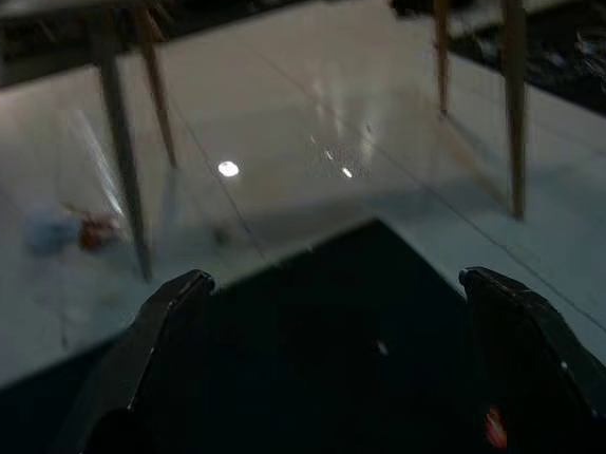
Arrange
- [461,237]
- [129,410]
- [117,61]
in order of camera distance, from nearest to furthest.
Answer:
[129,410] < [117,61] < [461,237]

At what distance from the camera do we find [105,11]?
0.734 m

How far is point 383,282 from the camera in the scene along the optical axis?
1051mm

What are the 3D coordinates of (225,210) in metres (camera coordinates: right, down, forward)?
(-0.241, -0.051, 1.340)

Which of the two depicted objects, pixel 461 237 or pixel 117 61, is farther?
pixel 461 237

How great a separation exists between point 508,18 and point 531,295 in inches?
41.13

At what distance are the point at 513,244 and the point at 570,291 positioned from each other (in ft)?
0.580

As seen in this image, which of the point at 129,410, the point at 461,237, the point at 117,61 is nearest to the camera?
the point at 129,410

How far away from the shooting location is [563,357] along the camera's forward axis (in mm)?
72

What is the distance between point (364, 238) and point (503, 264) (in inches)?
13.90

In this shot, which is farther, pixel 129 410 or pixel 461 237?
pixel 461 237

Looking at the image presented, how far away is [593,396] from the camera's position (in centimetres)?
6.6

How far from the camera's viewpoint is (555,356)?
7.3 cm

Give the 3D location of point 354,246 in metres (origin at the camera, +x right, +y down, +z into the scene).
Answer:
(0.138, 0.053, 1.156)

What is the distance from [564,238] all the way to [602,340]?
29.8 cm

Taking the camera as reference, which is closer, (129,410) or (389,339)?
(129,410)

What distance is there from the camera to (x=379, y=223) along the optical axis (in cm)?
121.0

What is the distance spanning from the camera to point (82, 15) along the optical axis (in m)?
0.741

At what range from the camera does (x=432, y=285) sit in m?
1.027

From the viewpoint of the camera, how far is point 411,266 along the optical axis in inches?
42.39

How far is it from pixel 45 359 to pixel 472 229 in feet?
3.662

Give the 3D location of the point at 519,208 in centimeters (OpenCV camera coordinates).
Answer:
(58.4, -5.0, 114.6)

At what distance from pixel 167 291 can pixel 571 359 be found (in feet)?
0.265
